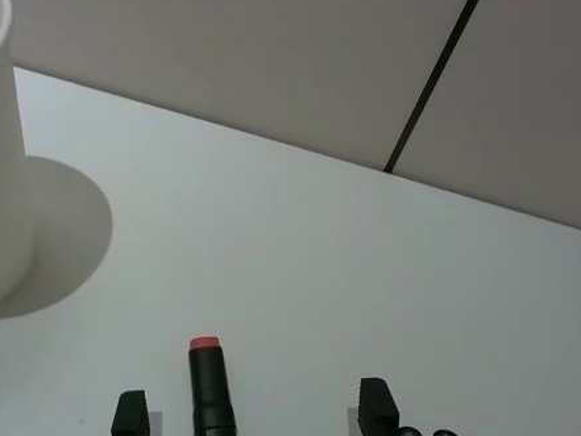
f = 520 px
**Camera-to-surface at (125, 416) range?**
0.148 meters.

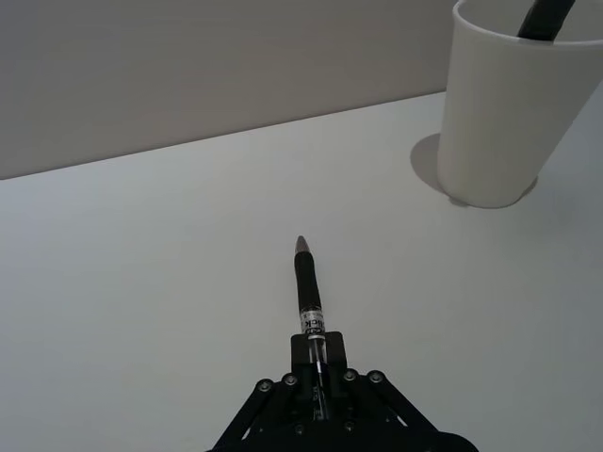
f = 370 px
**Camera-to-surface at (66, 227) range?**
0.236 meters.

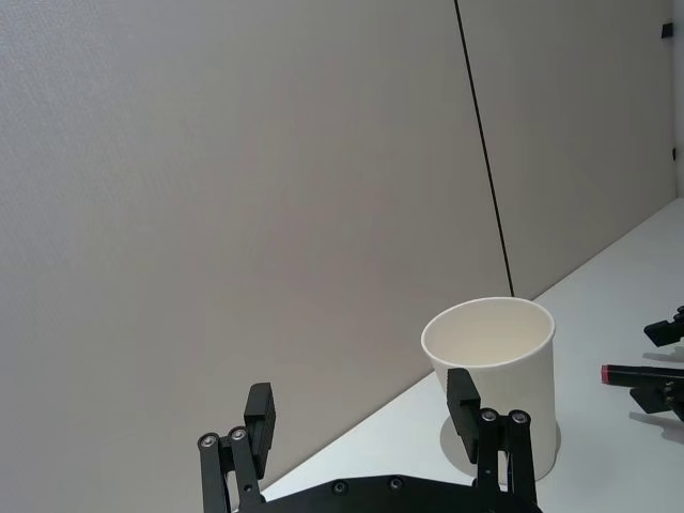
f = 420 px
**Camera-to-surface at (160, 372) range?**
0.291 meters.

